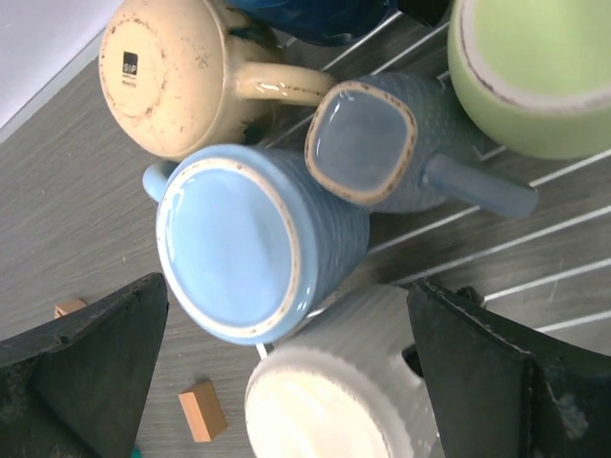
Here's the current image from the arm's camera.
Must the end effector translate rightward to align with the pale orange block at (197, 398)?
no
Left or right: where is the light blue cup at (262, 238) relative to the jaws?
left
Where along the depth axis is the pale orange block at (197, 398), counting from the camera?
395 mm
